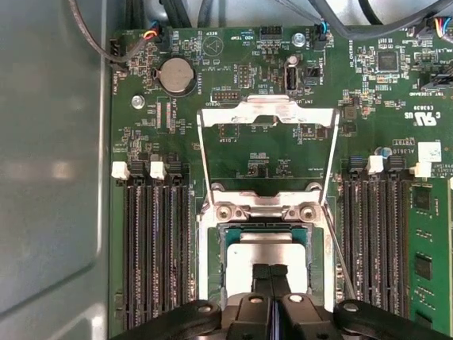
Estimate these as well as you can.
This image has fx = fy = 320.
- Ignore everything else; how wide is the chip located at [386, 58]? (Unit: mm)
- ~11 millimeters.
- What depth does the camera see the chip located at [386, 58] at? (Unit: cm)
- ~18.2 centimeters.
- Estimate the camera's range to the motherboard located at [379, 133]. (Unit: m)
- ~0.180 meters.
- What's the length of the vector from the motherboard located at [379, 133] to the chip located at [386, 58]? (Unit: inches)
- ~1.7 inches.
